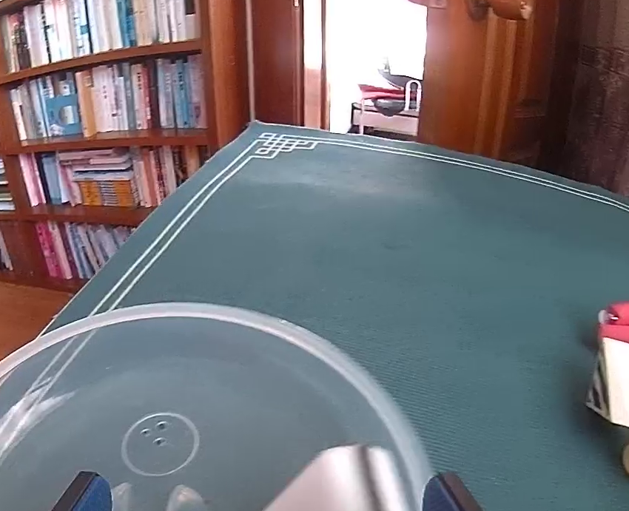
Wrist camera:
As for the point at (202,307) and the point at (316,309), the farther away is the point at (316,309).
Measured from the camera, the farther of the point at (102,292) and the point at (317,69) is the point at (317,69).
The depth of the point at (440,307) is 284 millimetres.
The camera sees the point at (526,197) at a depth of 450 millimetres.
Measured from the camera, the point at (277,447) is 187 millimetres away.
